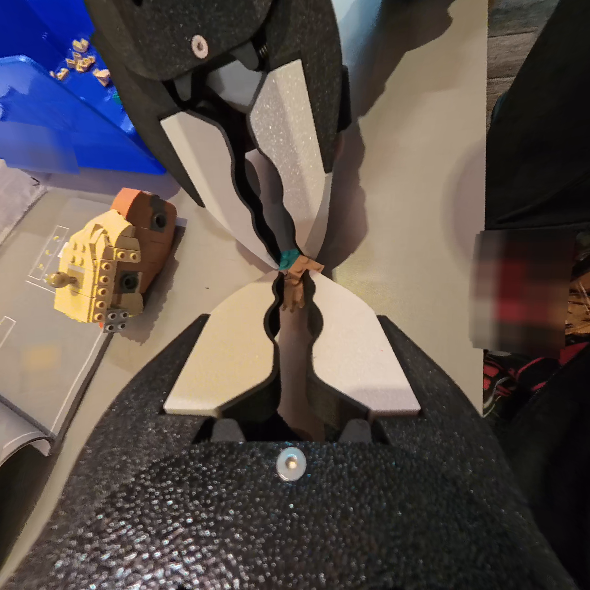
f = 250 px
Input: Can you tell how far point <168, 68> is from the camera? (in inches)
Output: 3.7
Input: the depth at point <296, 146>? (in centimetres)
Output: 10.9
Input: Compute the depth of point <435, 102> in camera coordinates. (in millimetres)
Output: 185
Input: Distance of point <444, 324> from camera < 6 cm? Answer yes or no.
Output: no
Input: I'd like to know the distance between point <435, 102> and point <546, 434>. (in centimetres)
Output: 24.9
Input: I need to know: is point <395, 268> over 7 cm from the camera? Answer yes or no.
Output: yes
